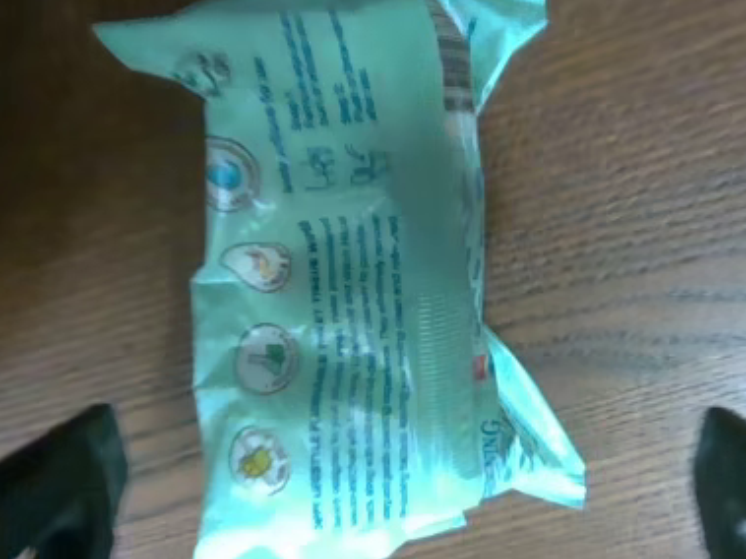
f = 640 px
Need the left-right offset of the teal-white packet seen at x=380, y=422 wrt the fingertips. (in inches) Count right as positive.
-0.2
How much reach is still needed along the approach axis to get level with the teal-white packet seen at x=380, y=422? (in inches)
0.5
